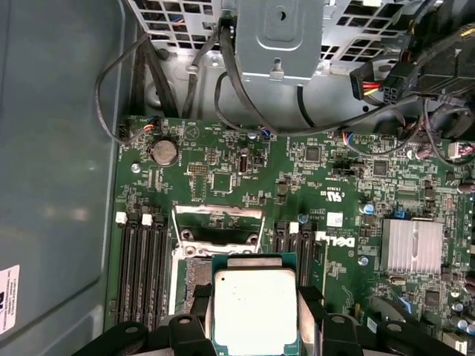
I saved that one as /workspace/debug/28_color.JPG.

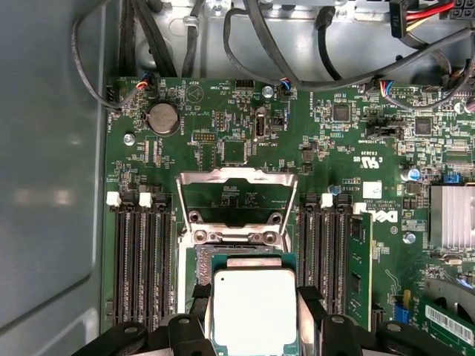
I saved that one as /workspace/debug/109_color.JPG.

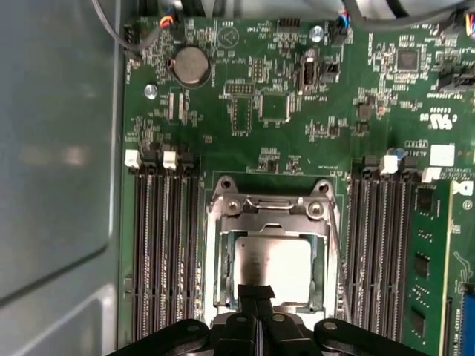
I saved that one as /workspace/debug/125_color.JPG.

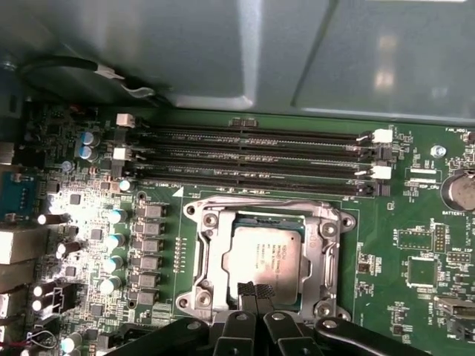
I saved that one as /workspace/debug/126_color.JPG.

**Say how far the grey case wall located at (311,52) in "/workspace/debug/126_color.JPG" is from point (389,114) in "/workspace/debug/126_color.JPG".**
0.087 metres.

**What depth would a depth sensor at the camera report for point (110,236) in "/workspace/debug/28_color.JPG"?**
0.242 metres.

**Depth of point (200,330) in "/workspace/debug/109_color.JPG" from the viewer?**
0.100 metres.

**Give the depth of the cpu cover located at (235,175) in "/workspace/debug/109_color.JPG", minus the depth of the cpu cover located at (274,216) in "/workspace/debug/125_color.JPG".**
0.032 metres.

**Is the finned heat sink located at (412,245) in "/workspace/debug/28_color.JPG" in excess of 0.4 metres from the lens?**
No.

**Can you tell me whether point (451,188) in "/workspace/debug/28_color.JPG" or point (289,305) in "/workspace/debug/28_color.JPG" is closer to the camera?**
Point (289,305) in "/workspace/debug/28_color.JPG".

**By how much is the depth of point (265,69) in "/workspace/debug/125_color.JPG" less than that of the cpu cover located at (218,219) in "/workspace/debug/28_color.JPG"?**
0.075 metres.

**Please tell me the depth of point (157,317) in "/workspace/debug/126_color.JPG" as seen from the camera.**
0.177 metres.

